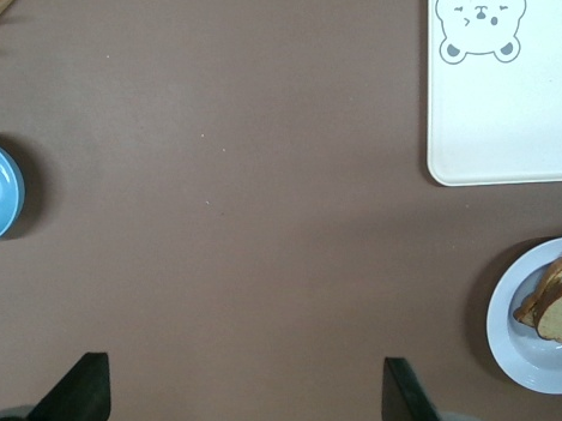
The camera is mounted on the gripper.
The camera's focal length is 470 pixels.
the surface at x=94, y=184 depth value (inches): 23
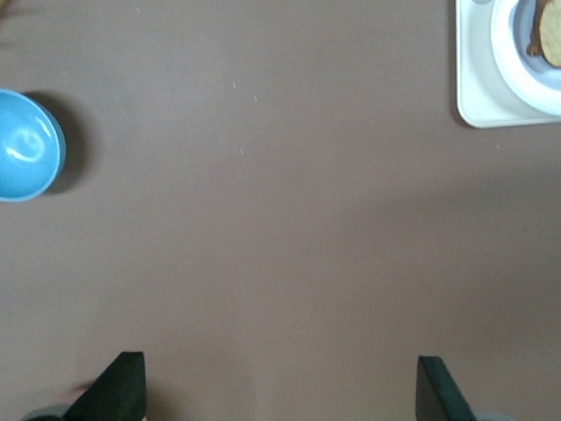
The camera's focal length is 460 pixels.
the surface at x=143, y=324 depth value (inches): 27
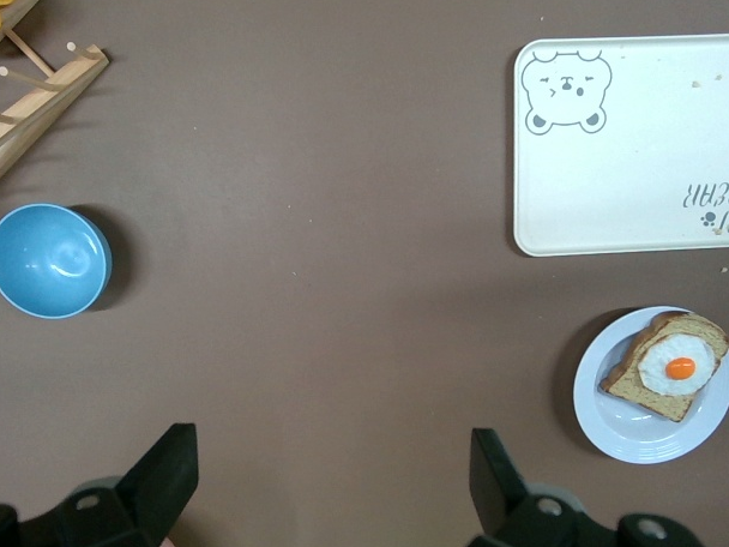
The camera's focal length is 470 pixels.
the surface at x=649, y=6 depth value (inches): 23
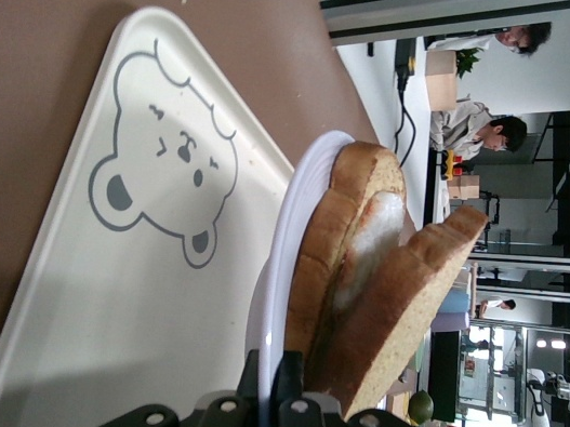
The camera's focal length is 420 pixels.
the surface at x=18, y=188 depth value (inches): 6
